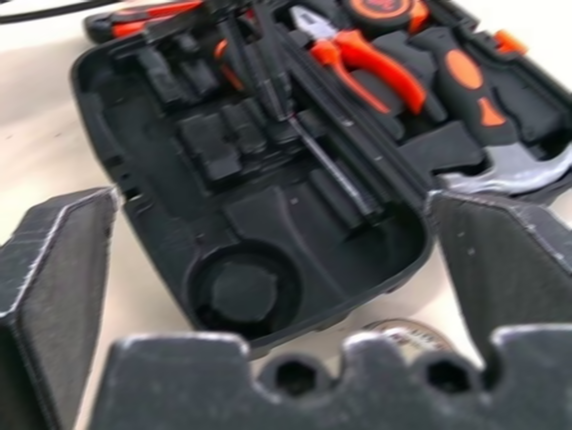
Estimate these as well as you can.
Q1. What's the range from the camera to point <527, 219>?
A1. Approx. 7.7 cm

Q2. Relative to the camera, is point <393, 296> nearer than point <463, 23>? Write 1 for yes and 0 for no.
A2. 1

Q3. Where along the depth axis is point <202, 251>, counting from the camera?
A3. Approx. 26.8 cm

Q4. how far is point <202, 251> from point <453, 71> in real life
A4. Approx. 21.1 cm

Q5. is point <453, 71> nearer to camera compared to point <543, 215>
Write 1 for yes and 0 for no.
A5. 0

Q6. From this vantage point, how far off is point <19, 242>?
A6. Approx. 6.6 cm

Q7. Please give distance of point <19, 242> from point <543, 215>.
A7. Approx. 7.5 cm

